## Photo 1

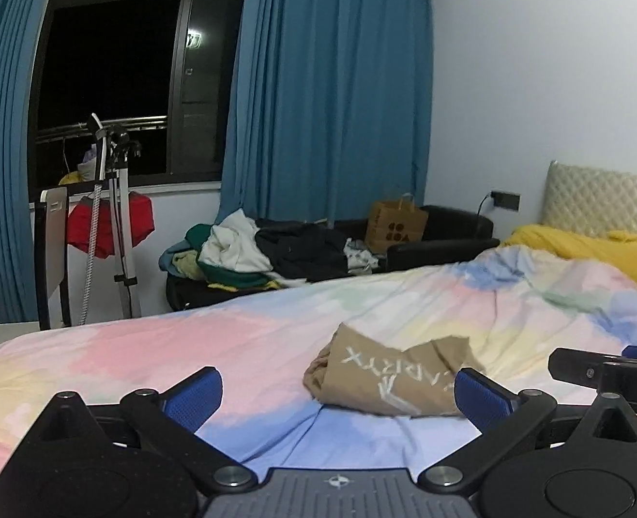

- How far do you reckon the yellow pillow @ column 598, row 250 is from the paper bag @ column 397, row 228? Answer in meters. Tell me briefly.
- Around 1.07 meters, point to point.
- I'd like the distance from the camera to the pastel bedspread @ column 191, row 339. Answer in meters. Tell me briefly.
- 0.67 meters or so.
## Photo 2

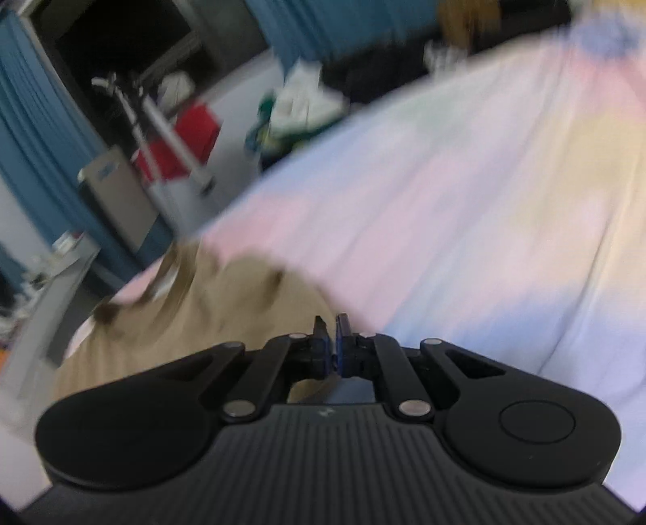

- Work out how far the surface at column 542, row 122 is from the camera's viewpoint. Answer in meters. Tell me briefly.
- That's 0.25 meters.
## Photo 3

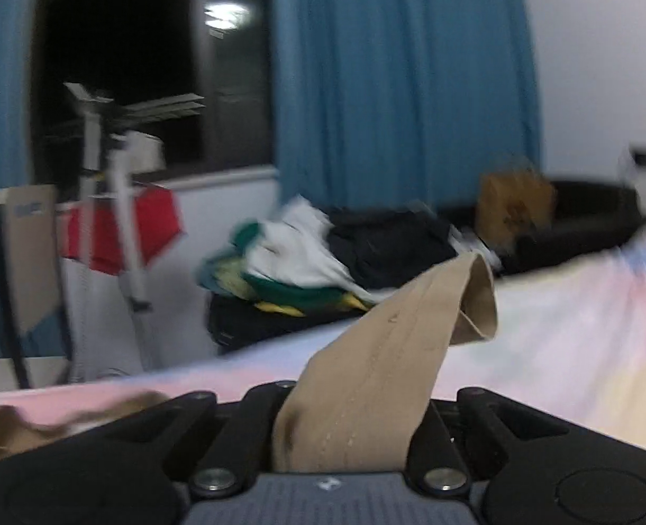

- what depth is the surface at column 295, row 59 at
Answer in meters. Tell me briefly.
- Roughly 1.28 meters.
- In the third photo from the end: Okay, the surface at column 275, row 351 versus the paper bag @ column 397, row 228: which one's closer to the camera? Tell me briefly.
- The closer one is the surface at column 275, row 351.
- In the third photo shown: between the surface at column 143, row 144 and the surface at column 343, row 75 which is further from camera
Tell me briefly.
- The surface at column 143, row 144 is deeper.
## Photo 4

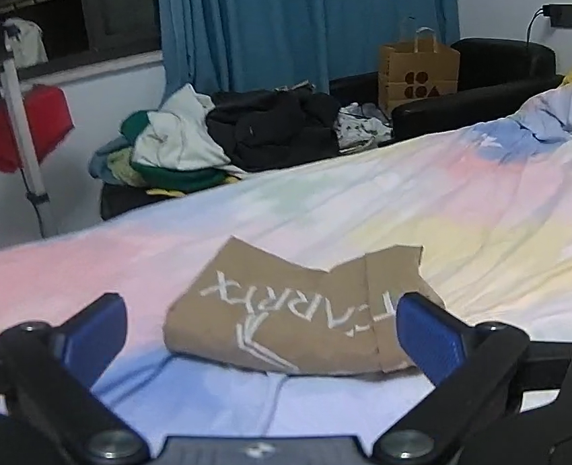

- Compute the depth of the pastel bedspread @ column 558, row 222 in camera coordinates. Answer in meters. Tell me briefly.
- 0.63 meters from the camera.
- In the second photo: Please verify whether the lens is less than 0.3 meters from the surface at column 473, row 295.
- Yes.
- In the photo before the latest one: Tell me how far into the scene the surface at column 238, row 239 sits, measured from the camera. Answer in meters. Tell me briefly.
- Approximately 1.26 meters.
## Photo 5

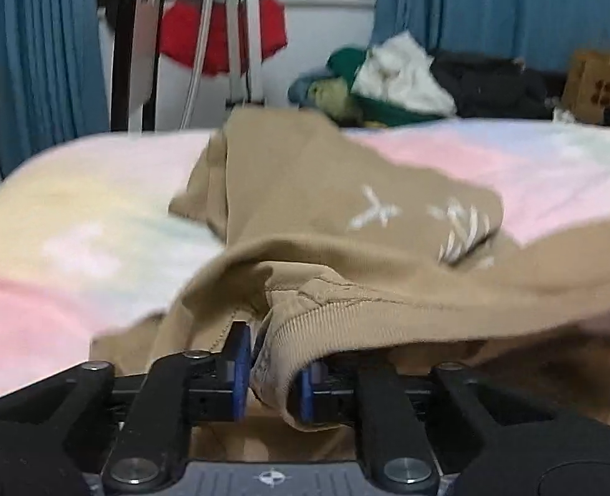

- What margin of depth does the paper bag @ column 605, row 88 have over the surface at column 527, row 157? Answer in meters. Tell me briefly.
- The gap is 0.85 meters.
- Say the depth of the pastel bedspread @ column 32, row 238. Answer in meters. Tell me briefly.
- 0.35 meters.
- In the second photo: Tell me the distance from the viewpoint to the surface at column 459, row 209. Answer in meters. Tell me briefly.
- Estimated at 0.23 meters.
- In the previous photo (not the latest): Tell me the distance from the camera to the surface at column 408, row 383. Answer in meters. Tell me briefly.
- About 0.42 meters.
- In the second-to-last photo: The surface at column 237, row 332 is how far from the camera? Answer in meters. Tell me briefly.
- I'd estimate 0.46 meters.
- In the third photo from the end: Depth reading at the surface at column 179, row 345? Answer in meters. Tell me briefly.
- Depth: 1.47 meters.
